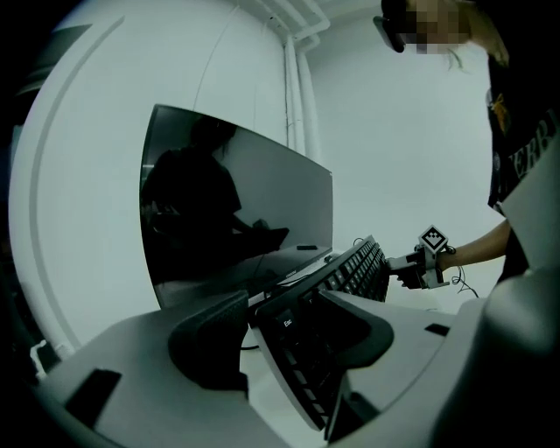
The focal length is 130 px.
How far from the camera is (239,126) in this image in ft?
0.736

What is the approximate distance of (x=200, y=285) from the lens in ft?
0.619

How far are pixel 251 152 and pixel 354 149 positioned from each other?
85.1cm

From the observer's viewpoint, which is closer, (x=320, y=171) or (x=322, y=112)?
(x=320, y=171)

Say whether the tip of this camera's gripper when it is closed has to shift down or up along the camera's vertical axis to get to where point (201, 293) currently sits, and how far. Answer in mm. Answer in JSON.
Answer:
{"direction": "down", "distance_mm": 63}

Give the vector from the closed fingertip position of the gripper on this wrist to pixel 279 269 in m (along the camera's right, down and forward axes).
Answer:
(-0.013, 0.064, 0.222)

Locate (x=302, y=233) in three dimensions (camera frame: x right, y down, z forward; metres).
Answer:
(0.064, 0.026, 0.398)

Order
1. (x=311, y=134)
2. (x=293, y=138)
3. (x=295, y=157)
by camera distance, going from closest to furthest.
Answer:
1. (x=295, y=157)
2. (x=293, y=138)
3. (x=311, y=134)

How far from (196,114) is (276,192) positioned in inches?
8.98

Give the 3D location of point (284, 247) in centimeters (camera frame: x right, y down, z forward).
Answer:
(0.9, 5.9, 34.2)

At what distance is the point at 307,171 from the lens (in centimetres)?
40.9

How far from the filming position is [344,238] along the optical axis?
0.900 metres

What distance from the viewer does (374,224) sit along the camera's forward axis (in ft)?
2.507

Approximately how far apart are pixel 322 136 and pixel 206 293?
1.137 m

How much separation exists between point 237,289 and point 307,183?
356 mm

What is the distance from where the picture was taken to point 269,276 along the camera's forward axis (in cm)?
30.6

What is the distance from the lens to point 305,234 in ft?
1.361

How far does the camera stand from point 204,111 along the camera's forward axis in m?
0.340

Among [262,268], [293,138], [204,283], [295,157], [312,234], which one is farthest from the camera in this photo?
[293,138]

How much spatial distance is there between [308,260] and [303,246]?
0.218 ft

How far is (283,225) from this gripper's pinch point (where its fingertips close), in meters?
0.230

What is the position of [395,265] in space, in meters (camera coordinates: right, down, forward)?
(0.310, 0.111, 0.284)

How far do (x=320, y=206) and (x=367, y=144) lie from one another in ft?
2.219

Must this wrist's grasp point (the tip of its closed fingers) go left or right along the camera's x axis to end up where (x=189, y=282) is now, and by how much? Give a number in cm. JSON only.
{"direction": "left", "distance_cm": 15.3}

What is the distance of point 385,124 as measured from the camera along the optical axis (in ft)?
2.018

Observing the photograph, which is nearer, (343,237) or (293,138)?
(293,138)

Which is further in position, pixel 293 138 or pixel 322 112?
pixel 322 112
